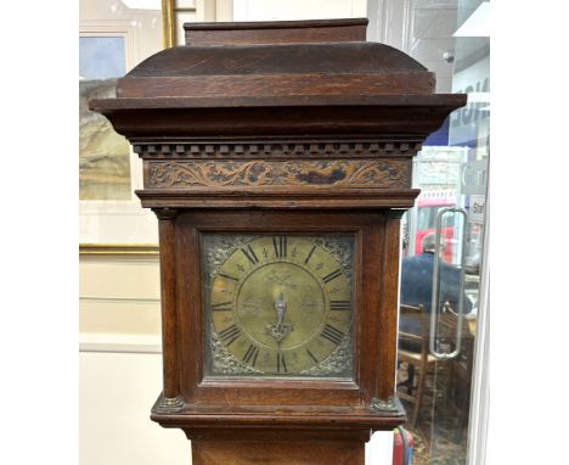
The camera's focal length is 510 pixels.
Edge to edge, the square brass dial seen at x=279, y=304 spans 10.0 inches.
